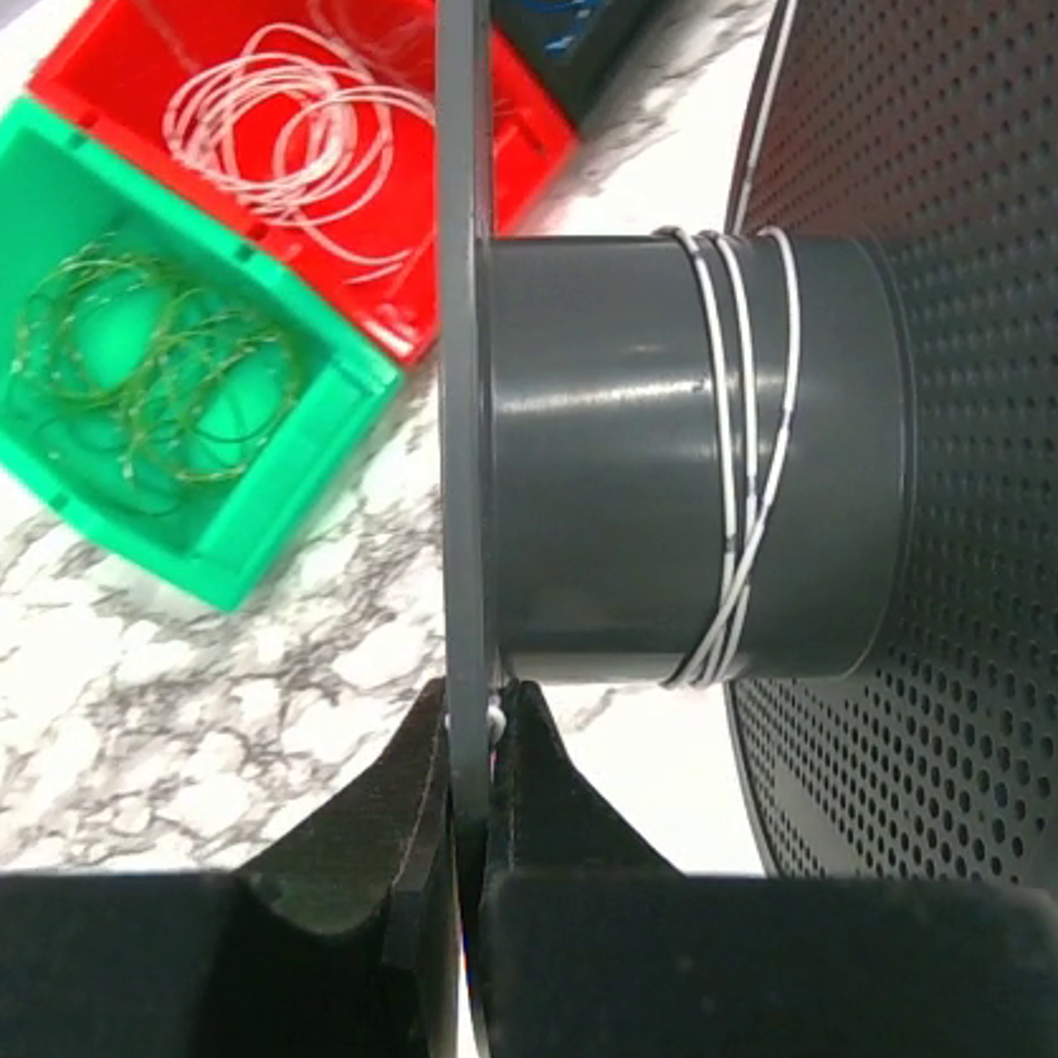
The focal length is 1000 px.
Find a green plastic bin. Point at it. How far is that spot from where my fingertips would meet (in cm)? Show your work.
Where the fingertips would meet: pixel (487, 702), depth ≈ 14.9 cm
Green plastic bin: pixel (44, 191), depth ≈ 41.2 cm
Forward = object depth - fingertip depth = 41.2 - 14.9 = 26.3 cm
Right of the fingertips ≈ -19.8 cm
Down from the fingertips ≈ -18.0 cm
Distance = sqrt(forward^2 + right^2 + down^2) = sqrt(26.3^2 + (-19.8)^2 + (-18.0)^2) = 37.5 cm
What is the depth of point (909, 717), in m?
0.147
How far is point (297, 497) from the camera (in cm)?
39.3
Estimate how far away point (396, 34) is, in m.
0.405
